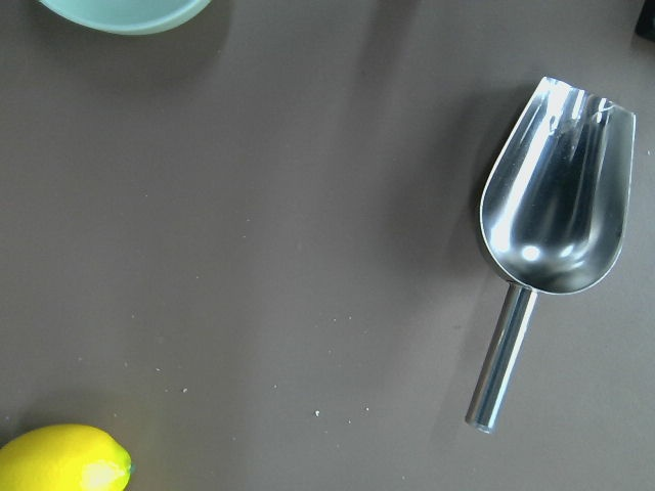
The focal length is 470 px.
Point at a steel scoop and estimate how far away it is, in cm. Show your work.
Pixel: (554, 205)
Opposite edges: (489, 251), (610, 268)
Span in pixels = √((610 − 489)² + (268 − 251)²) = 122 px
True span ≈ 7.6 cm
Depth = focal length × true span / span in pixels = 470 × 7.6 / 122 = 29.3 cm
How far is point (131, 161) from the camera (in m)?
0.325
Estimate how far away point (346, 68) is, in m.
0.325
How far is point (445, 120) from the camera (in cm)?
33.1
